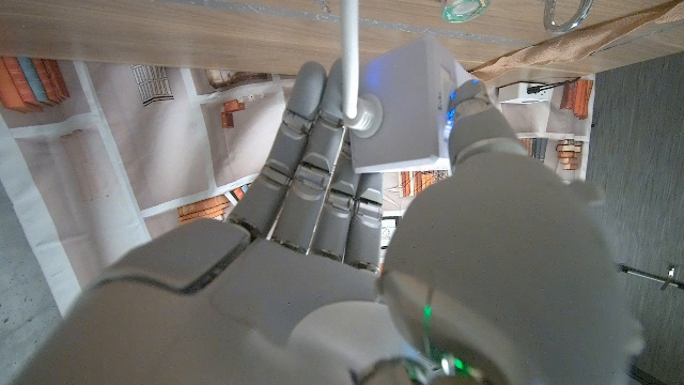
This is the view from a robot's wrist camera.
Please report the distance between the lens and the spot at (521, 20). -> 37.5 cm.
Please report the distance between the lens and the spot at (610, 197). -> 152.8 cm.
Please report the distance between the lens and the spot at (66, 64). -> 45.5 cm.
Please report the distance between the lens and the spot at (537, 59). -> 47.5 cm.
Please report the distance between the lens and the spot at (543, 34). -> 42.6 cm.
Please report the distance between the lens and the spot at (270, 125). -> 58.5 cm.
